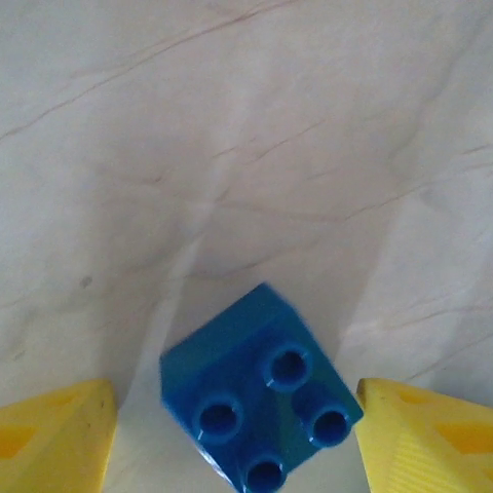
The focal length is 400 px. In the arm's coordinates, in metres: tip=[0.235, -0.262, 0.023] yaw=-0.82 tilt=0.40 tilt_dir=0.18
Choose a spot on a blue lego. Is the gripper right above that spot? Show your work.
Blue lego: at (251, 385)
Where the gripper would land: (233, 400)
Offset right in the image ~ 0.000 m
Offset up in the image ~ 0.010 m
Image right, in the arm's axes = (cos(yaw), sin(yaw)) = (cos(-0.82), sin(-0.82)) = (0.682, -0.731)
Image up, in the arm's axes = (-sin(yaw), cos(yaw)) = (0.731, 0.682)
Move = offset right * image right + offset up * image up = 0.000 * (0.682, -0.731) + 0.010 * (0.731, 0.682) = (0.007, 0.007) m
Target = tip + move = (0.235, -0.262) + (0.007, 0.007) = (0.242, -0.255) m
Distance to move = sqrt(0.007**2 + 0.007**2) = 0.010 m
Lined up (within 0.02 m)? 0.010 < 0.02, so yes
